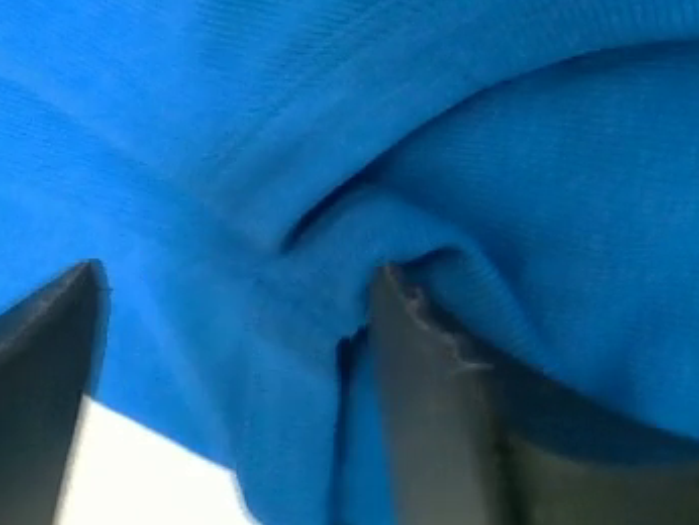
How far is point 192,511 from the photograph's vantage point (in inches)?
8.98

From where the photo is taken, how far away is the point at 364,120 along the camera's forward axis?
153mm

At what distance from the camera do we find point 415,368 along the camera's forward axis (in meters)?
0.137

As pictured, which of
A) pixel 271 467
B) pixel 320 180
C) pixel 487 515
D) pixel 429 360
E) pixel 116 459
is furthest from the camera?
pixel 116 459

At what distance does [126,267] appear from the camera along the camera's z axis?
195mm

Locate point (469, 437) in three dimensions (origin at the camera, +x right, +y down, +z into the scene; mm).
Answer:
(15, 22, 103)

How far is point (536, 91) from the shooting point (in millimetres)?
152

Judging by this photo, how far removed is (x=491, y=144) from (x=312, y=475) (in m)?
0.082

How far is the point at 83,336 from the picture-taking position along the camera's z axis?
0.149 metres

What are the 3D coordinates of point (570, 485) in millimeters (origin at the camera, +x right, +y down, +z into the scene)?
(18, 19, 71)

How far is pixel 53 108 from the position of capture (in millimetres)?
188

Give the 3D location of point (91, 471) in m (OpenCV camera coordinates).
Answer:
(-0.079, 0.064, 0.240)

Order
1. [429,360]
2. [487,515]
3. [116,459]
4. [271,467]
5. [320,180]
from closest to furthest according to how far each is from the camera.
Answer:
[487,515] < [429,360] < [320,180] < [271,467] < [116,459]

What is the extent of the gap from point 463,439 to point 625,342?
0.229 feet

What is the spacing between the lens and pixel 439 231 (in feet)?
0.515

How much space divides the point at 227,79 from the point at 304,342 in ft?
0.194

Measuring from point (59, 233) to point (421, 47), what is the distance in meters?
0.111

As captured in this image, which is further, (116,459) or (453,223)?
(116,459)

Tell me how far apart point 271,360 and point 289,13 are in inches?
3.02

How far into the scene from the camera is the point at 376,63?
148mm

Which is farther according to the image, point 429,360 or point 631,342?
point 631,342

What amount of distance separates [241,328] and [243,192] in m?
0.034

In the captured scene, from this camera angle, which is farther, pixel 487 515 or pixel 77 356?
pixel 77 356
